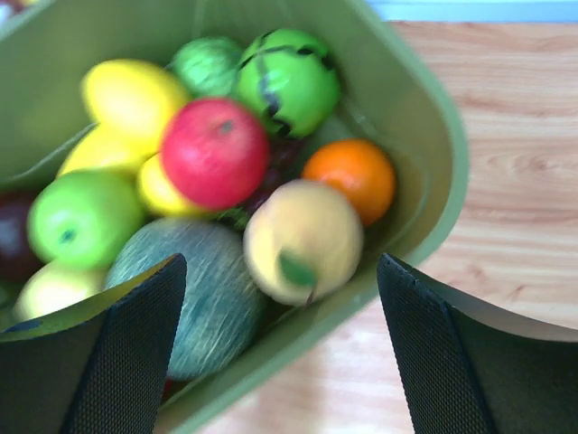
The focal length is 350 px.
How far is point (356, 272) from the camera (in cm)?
23.1
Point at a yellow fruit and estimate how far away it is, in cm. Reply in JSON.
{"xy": [131, 95], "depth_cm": 25.2}
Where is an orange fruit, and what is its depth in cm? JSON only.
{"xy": [354, 166], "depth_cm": 26.8}
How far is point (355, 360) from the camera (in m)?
0.34
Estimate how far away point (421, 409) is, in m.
0.10
